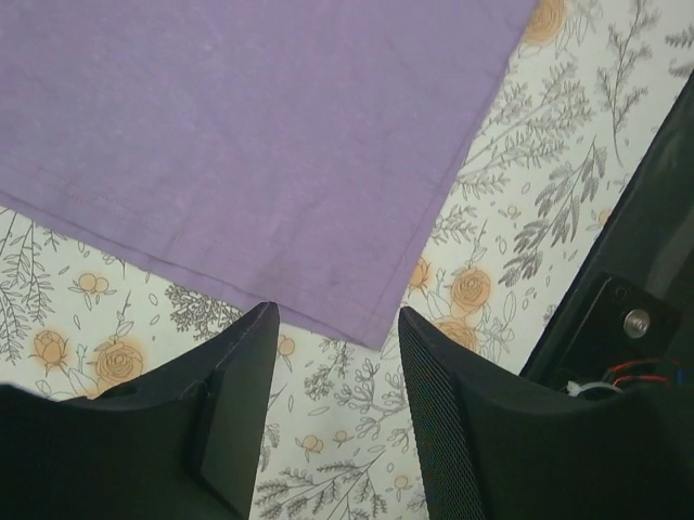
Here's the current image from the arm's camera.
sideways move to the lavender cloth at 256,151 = 4.7 centimetres to the left.
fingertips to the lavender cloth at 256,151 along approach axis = 12.5 centimetres.
